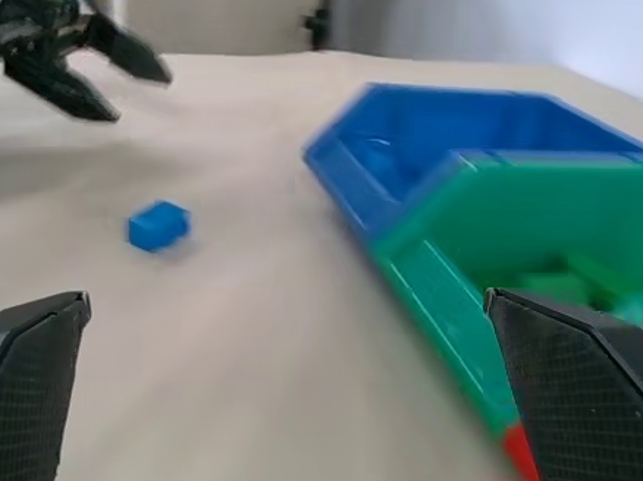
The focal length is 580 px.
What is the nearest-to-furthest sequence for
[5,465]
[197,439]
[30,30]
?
[5,465]
[197,439]
[30,30]

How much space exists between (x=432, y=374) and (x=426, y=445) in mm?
41

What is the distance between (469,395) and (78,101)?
0.31 meters

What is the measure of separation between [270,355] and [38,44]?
0.27m

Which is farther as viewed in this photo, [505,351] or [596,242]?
[596,242]

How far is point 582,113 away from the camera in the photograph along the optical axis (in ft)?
1.31

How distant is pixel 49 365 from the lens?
0.08 m

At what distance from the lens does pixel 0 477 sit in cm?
6.3

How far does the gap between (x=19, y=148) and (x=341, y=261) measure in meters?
0.24

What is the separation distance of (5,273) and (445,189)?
0.22m

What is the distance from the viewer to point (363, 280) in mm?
315

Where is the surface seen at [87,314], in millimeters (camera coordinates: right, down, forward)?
(-41, 13, 99)

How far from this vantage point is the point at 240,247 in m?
0.33

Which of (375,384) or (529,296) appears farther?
(375,384)

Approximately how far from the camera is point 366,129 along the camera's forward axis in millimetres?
383

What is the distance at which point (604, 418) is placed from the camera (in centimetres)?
7.3

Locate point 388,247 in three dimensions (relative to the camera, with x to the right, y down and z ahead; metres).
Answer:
(0.031, 0.003, 0.281)

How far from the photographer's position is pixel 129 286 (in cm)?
28.0

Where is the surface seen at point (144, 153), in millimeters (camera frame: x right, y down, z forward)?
(-127, -63, 409)

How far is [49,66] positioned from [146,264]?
173 millimetres

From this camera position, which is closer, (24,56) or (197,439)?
(197,439)

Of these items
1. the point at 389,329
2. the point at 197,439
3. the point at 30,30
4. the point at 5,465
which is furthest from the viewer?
the point at 30,30

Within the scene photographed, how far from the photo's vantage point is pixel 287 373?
24.7cm
